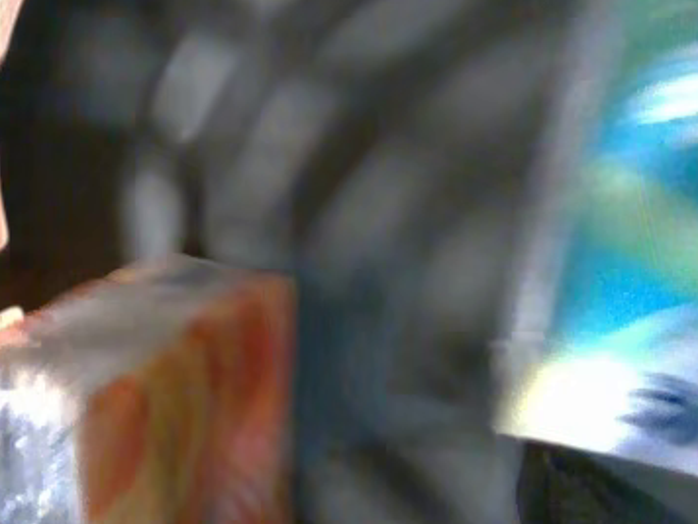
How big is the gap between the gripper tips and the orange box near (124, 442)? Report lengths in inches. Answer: 1.3 in
